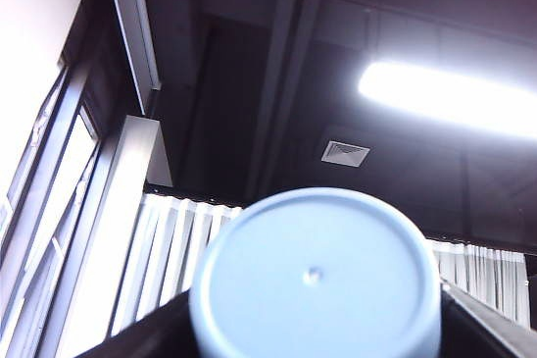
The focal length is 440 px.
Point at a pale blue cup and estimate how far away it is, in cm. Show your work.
Position in the image: (314, 290)
Edges: (199, 346), (440, 302)
Size in pixels = √((440 - 199)² + (346 - 302)²) = 245 px
True size ≈ 5.3 cm
Depth = focal length · true size / size in pixels = 440 · 5.3 / 245 = 9.5 cm
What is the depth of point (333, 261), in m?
0.107
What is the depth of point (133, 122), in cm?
330.9
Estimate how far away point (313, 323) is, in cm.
9.6
